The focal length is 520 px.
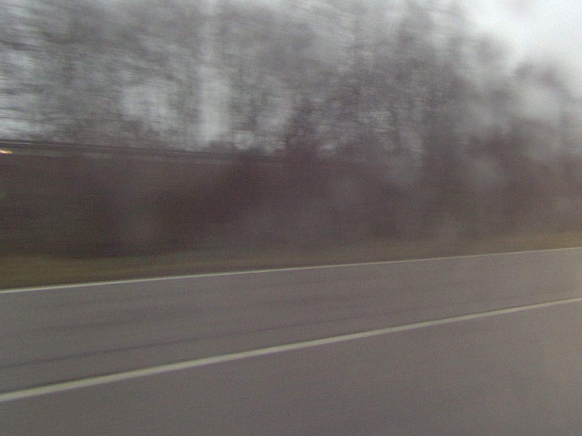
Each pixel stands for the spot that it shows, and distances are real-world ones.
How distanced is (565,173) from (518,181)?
9.40ft

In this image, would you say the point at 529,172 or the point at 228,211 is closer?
the point at 228,211

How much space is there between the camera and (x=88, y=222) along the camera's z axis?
13.0 metres

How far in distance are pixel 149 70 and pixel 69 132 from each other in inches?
179

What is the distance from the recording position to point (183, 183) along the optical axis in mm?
15484

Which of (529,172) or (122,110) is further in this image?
(529,172)

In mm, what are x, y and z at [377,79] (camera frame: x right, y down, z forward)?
(3838, -5911, 22476)

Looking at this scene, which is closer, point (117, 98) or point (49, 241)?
point (49, 241)

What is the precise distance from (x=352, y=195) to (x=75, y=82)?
1021cm

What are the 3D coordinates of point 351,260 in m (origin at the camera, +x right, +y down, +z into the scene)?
(1.15, 0.77, 9.78)

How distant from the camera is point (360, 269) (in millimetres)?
8837

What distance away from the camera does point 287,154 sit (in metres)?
15.9

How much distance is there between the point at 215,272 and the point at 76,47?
13.7 meters

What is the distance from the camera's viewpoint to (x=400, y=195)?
1738 cm

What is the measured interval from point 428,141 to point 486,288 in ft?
68.5

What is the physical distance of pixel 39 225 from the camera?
1230cm

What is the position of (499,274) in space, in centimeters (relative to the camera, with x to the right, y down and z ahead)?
(348, 91, 851)

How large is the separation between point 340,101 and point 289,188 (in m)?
7.87

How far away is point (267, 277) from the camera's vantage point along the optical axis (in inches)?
320

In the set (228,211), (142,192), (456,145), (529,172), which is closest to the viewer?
(142,192)

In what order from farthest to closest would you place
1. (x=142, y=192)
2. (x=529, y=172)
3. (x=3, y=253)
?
(x=529, y=172) → (x=142, y=192) → (x=3, y=253)

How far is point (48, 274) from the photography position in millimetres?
8191

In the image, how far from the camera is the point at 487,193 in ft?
65.5
